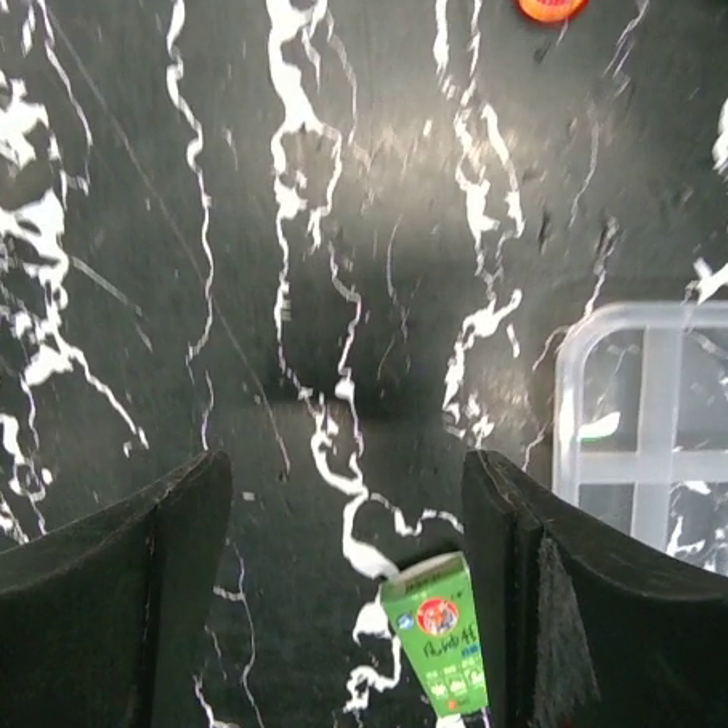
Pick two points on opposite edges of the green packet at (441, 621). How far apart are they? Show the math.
Actual size ~ 6.1 cm
Edge pixels: (416, 565), (482, 709)
Size in pixels = sqrt((482 - 416)**2 + (709 - 565)**2) = 158 px
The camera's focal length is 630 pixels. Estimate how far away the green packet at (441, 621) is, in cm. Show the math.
Distance = focal length * actual size / size in pixels = 630 * 6.1 / 158 = 24.3 cm
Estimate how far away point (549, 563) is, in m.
0.081
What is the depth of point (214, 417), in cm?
23.8
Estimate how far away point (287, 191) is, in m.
0.217
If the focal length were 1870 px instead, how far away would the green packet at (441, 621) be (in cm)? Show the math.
Distance = focal length * actual size / size in pixels = 1870 * 6.1 / 158 = 72.2 cm
